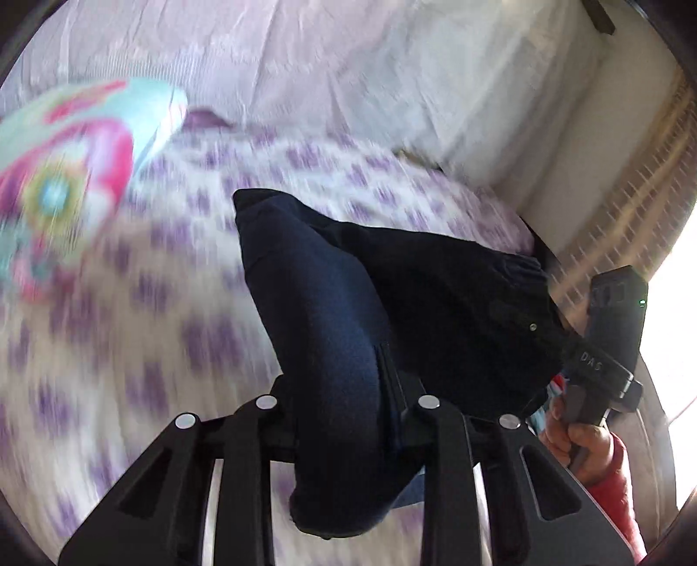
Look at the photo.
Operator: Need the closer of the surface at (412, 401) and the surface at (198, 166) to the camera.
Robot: The surface at (412, 401) is closest.
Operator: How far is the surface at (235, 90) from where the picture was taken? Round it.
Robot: It's 16 inches away.
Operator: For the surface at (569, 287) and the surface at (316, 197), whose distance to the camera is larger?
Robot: The surface at (569, 287).
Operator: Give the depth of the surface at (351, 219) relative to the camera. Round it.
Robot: The surface at (351, 219) sits about 19 inches away.
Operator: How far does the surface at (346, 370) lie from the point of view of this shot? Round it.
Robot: Around 4 inches.
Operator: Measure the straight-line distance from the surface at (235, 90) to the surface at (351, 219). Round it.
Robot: The distance is about 14 inches.
